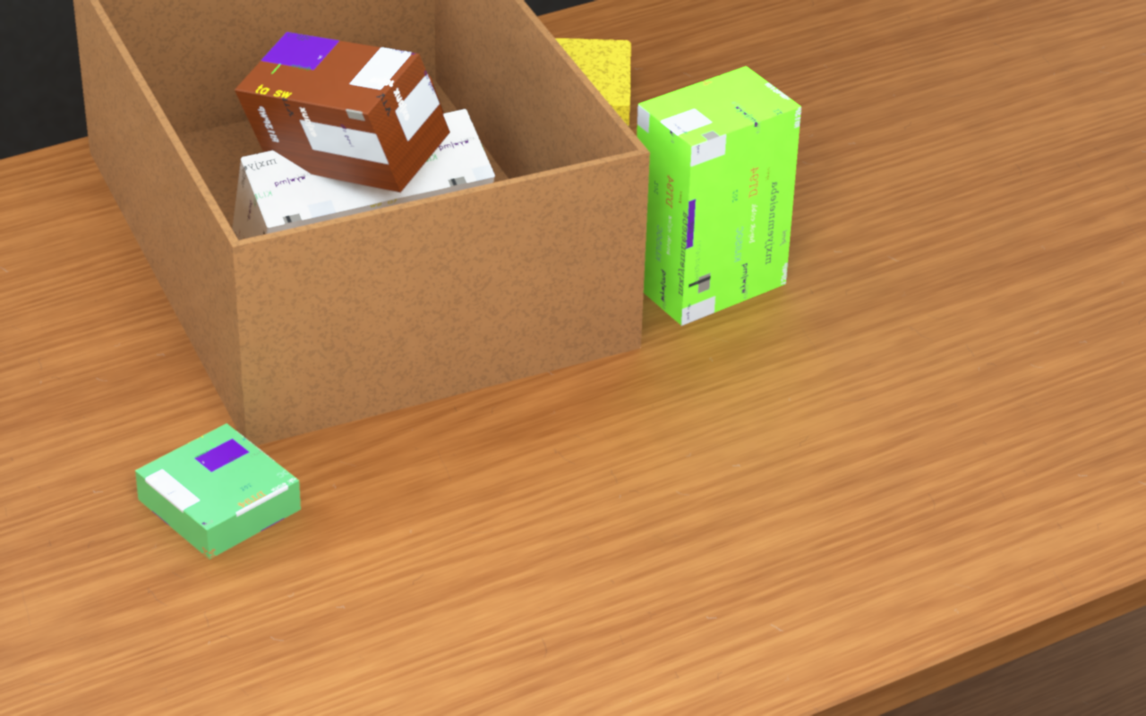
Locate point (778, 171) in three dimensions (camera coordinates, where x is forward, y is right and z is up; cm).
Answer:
(190.9, 14.9, 13.5)

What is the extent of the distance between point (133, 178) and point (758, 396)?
496mm

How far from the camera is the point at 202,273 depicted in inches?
71.54

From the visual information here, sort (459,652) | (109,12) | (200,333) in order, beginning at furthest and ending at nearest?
1. (109,12)
2. (200,333)
3. (459,652)

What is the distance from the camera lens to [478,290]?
71.68 inches

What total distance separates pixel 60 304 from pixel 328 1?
348 millimetres

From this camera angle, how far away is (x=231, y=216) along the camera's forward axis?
2033mm

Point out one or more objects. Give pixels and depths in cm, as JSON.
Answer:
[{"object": "box", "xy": [345, 110], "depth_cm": 181.3}]

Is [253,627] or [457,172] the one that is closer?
[253,627]

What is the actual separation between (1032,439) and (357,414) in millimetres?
473

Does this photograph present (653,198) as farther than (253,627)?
Yes

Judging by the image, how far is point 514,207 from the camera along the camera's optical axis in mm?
1791

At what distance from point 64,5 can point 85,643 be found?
92.7 centimetres

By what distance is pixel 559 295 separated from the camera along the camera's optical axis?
185.4 cm

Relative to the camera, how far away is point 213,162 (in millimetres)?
2092

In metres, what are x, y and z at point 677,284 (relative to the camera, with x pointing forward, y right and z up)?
(1.922, 0.076, 0.054)

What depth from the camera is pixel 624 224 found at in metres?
1.841

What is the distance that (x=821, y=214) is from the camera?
205.7cm
